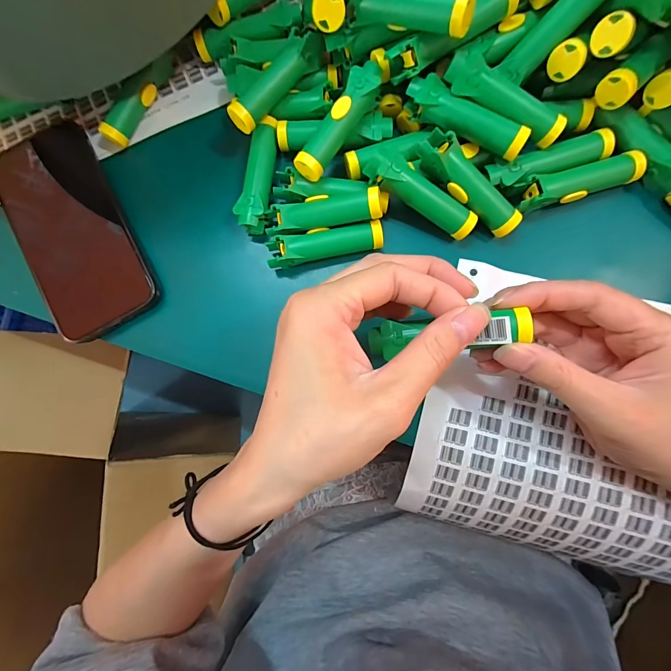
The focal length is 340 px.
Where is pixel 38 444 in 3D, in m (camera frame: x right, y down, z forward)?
(-0.427, 0.157, 0.488)

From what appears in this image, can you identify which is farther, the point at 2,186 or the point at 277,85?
the point at 2,186

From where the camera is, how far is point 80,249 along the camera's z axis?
314 mm

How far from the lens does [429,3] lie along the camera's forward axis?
0.654 feet

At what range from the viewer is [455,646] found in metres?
0.270

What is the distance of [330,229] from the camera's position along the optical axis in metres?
0.237

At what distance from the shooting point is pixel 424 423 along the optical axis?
0.231 meters

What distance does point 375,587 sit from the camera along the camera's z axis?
29.9cm

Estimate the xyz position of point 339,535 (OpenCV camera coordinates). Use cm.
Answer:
(0.4, 19.0, 32.1)

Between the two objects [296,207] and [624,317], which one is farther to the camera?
[296,207]

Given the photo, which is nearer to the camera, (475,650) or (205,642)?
(205,642)

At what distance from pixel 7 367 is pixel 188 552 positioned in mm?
483

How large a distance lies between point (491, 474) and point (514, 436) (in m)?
0.029

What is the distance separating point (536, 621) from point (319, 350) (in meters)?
0.342

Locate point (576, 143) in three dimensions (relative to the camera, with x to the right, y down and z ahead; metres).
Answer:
(0.158, -0.126, 0.223)

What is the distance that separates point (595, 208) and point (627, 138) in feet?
0.147

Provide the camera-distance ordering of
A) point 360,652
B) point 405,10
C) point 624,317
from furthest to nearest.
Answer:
1. point 360,652
2. point 405,10
3. point 624,317

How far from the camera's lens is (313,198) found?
23.1 cm

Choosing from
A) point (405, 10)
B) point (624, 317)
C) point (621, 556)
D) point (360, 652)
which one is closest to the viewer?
point (624, 317)

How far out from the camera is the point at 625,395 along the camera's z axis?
16.2 centimetres

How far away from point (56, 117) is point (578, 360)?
419mm

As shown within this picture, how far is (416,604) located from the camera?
27.5 cm

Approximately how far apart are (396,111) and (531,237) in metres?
0.132
